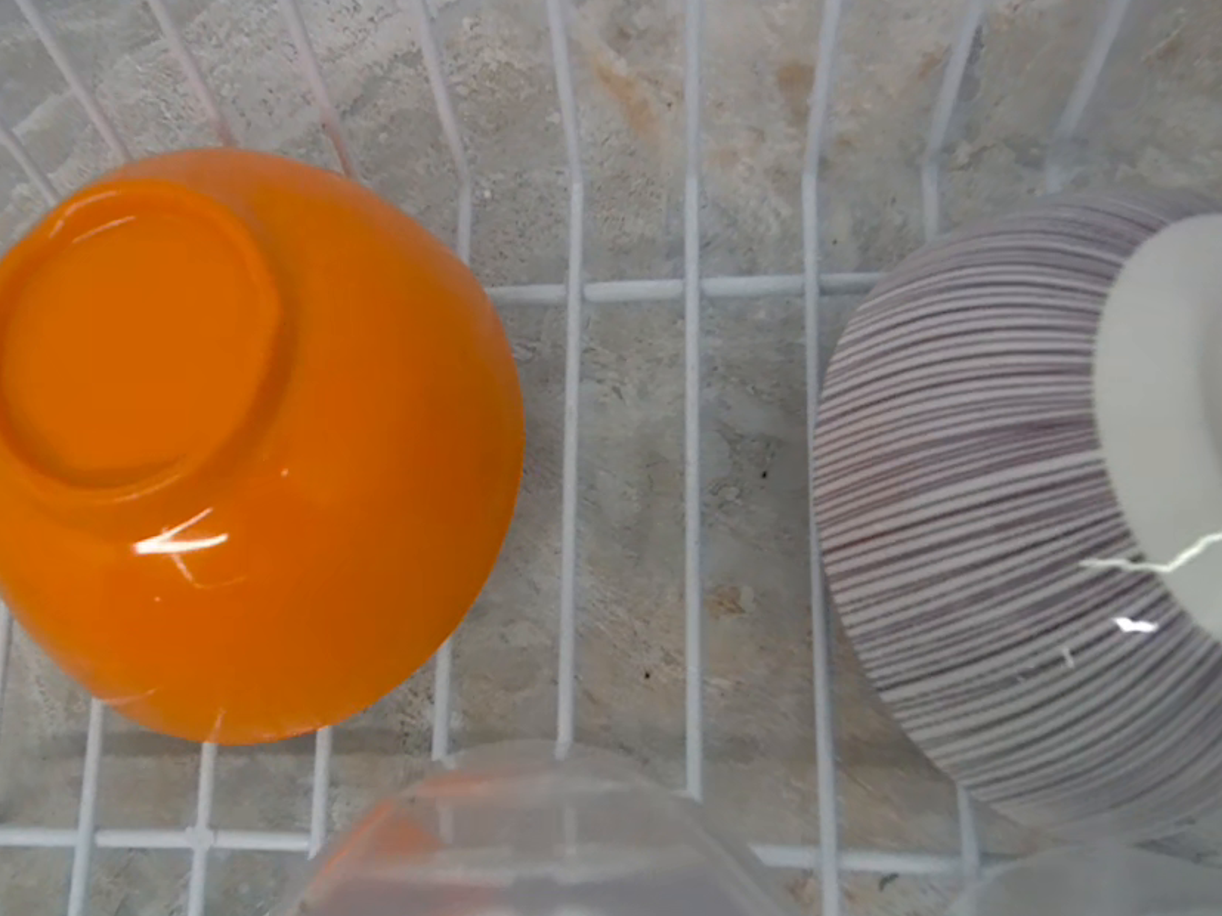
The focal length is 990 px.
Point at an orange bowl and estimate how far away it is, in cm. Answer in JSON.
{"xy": [243, 396], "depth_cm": 16.2}
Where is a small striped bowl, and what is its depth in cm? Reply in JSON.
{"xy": [1138, 643], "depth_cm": 14.2}
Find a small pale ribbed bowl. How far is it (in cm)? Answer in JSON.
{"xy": [1060, 686], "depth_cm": 14.8}
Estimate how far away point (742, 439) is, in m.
0.230
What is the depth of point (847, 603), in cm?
16.9
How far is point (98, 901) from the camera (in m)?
0.231
